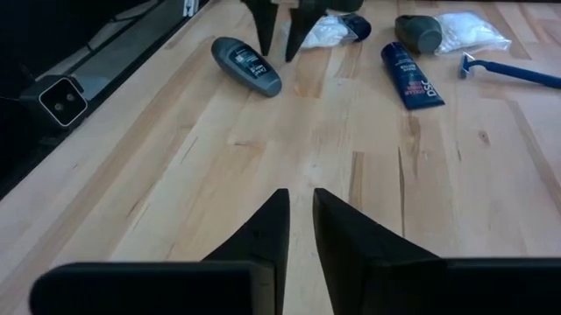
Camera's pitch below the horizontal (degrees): 48
